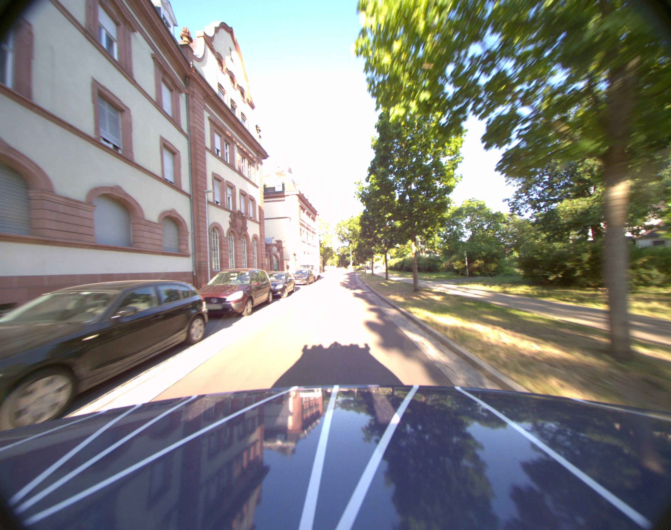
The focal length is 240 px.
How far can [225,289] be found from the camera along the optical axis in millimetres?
7952

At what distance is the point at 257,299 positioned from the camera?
8753 millimetres

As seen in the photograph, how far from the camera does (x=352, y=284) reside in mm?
22285

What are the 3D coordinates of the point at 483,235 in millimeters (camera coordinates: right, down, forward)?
(43369, -9407, 69556)

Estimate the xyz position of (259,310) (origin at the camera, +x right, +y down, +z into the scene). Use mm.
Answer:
(-3195, 1773, 9705)

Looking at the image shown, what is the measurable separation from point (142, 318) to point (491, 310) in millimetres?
8430

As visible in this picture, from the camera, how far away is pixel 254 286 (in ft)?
28.4

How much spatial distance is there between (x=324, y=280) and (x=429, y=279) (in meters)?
13.1

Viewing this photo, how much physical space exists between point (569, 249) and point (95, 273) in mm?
17969

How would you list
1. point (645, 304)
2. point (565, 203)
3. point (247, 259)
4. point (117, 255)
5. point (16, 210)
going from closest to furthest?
point (645, 304) < point (16, 210) < point (117, 255) < point (247, 259) < point (565, 203)

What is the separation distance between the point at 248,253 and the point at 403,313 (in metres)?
19.8

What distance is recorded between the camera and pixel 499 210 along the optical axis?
7047 cm

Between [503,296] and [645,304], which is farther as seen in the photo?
[503,296]

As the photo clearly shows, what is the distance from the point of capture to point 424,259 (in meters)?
31.2

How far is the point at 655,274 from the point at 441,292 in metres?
6.45

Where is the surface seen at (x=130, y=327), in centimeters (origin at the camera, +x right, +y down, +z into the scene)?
(-300, 87, 342)

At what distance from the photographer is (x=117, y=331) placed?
10.7 ft

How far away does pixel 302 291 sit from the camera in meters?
17.6

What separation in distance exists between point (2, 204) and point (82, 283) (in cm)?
303

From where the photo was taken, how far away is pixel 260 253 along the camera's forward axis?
26.3 metres

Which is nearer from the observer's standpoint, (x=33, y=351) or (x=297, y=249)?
(x=33, y=351)

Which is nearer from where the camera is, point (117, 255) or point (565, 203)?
point (117, 255)

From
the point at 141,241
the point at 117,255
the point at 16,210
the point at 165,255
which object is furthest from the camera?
the point at 165,255
